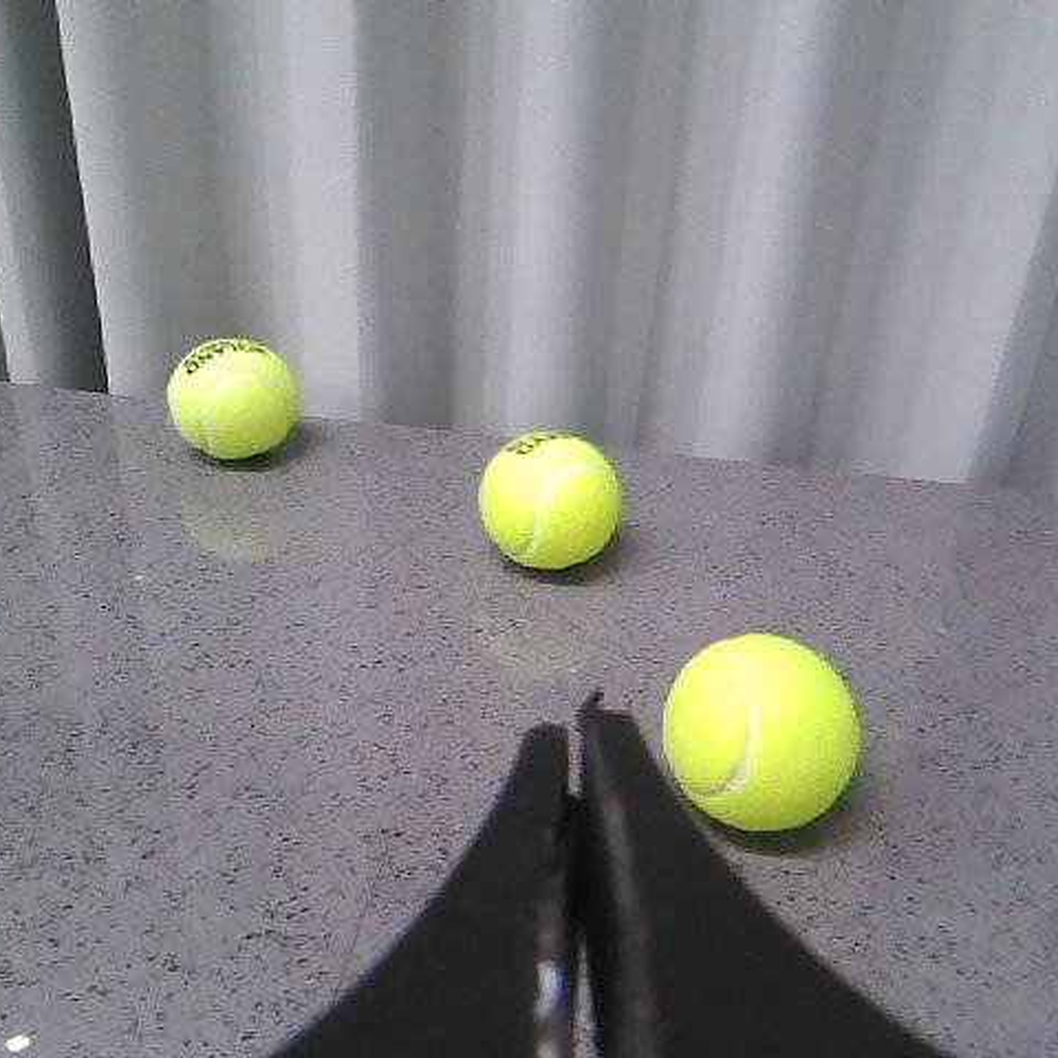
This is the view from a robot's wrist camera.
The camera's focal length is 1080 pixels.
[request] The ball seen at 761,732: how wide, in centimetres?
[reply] Probably around 6.6cm.
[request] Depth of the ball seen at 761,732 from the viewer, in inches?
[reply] 13.9in from the camera.
